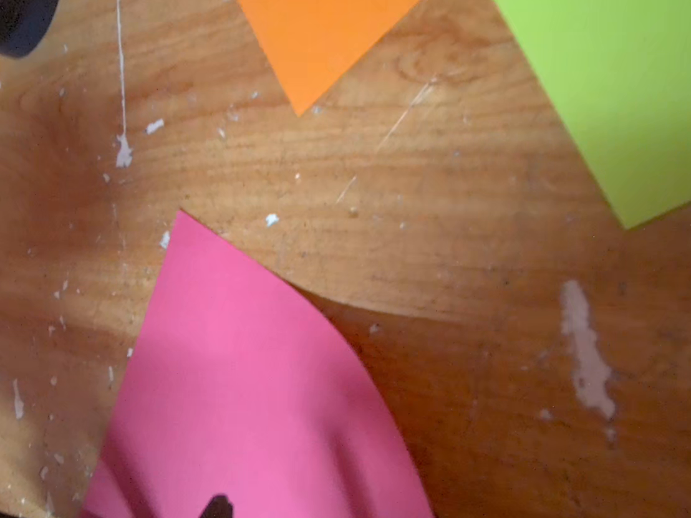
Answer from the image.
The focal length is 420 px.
Operator: Who's closer to the camera, the spot at pixel <67, 437> or the spot at pixel <430, 378>? Use a full sentence.
Robot: Checking the spot at pixel <67, 437> against the spot at pixel <430, 378>, the one with less depth is the spot at pixel <430, 378>.
Operator: Say the depth of the spot at pixel <161, 22>. Use a full sentence.
Robot: The image puts the spot at pixel <161, 22> at a depth of 16.4 centimetres.
Operator: I'd like the distance from the camera to the spot at pixel <363, 98>. Use a full sentence.
Robot: The range from the camera to the spot at pixel <363, 98> is 12.3 centimetres.
Operator: how far away is the spot at pixel <613, 495> from the camera in this shot
Use a full sentence.
Robot: In this image, the depth of the spot at pixel <613, 495> is roughly 9.2 centimetres.
